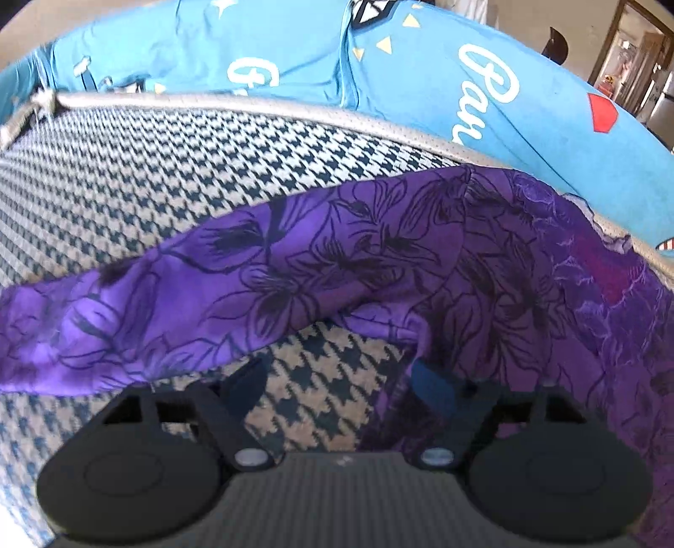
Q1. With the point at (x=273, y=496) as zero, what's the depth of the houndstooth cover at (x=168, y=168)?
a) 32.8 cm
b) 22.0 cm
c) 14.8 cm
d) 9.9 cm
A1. b

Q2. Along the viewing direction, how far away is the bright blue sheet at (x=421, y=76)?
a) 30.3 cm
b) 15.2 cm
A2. a

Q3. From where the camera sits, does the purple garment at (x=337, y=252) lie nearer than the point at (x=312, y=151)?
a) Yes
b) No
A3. a

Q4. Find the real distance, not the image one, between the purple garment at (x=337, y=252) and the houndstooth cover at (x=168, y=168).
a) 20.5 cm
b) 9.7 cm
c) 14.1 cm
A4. a

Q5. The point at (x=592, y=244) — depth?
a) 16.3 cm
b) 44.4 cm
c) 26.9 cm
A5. c

